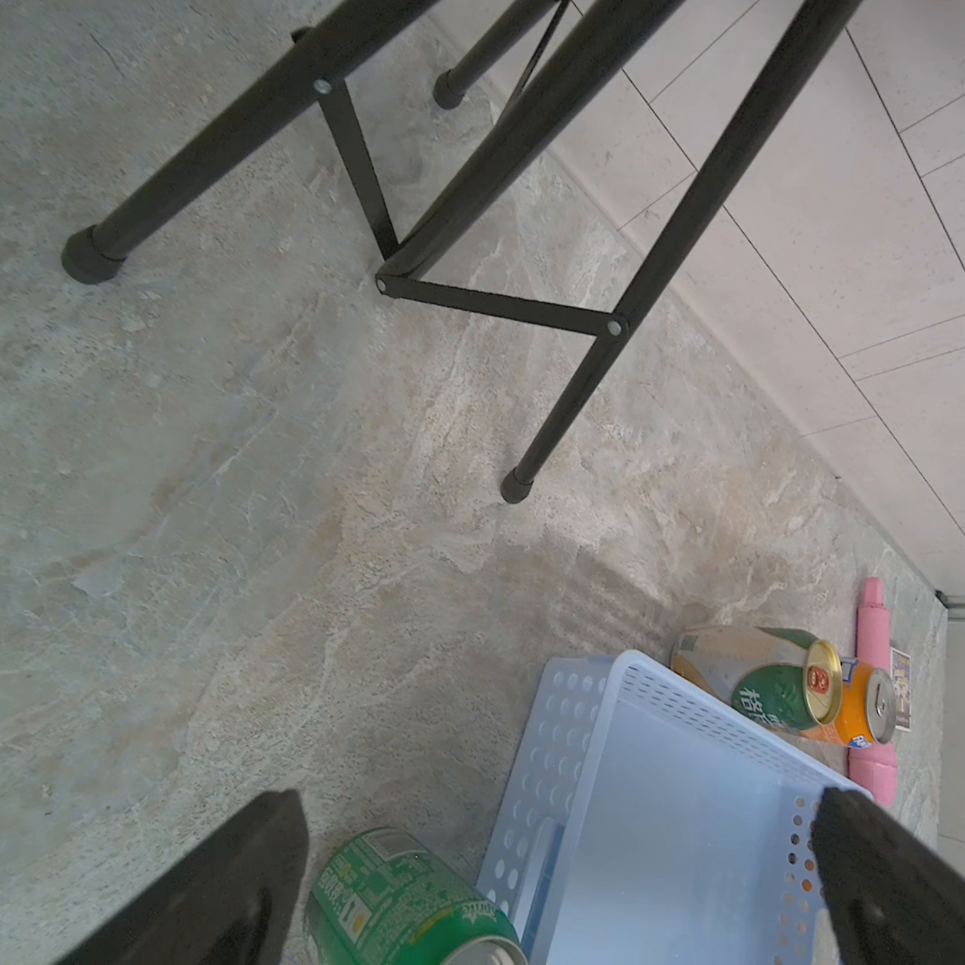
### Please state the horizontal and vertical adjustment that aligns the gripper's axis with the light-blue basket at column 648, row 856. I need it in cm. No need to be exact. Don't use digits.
Right: six centimetres, down: thirty-two centimetres

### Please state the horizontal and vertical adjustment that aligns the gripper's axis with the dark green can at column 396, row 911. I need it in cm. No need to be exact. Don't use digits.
Left: seven centimetres, down: fifteen centimetres

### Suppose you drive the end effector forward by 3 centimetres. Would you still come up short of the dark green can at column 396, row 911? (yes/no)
Yes

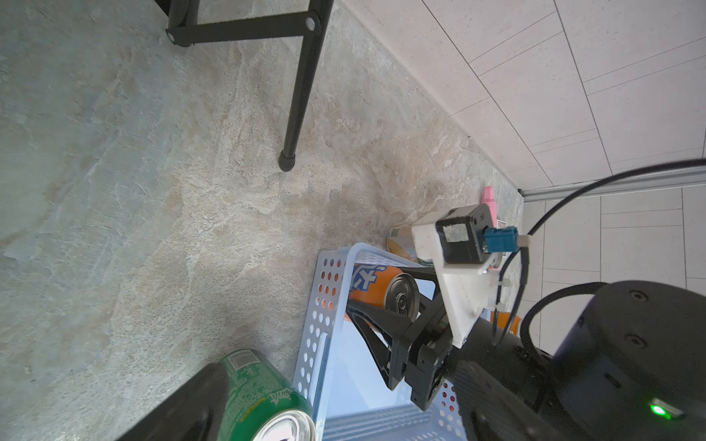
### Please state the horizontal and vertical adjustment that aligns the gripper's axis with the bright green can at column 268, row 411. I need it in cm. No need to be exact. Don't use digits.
Left: five centimetres, down: nine centimetres

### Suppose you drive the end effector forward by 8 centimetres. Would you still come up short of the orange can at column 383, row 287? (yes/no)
Yes

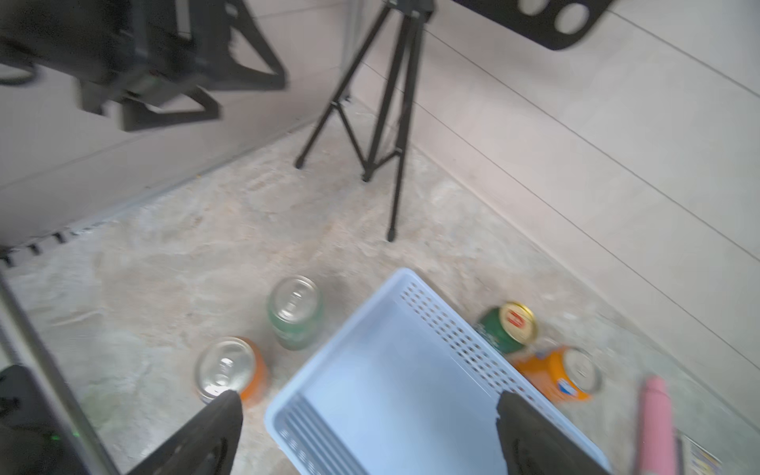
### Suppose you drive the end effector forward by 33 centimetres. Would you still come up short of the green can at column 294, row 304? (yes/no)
No

